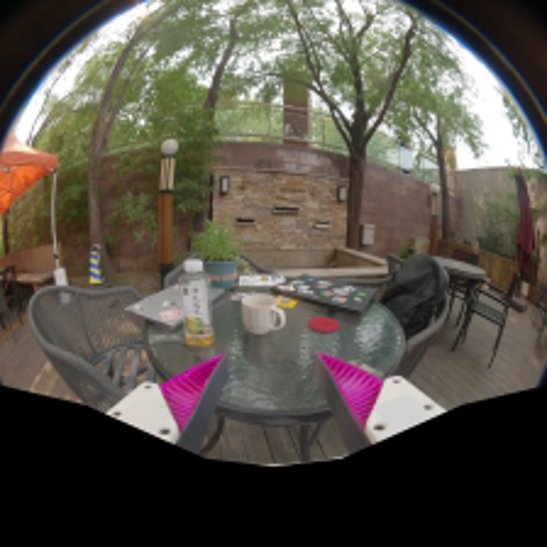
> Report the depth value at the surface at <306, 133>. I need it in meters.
3.51
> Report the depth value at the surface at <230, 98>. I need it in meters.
2.91
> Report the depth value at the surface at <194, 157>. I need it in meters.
2.73
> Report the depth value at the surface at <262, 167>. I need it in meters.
3.55
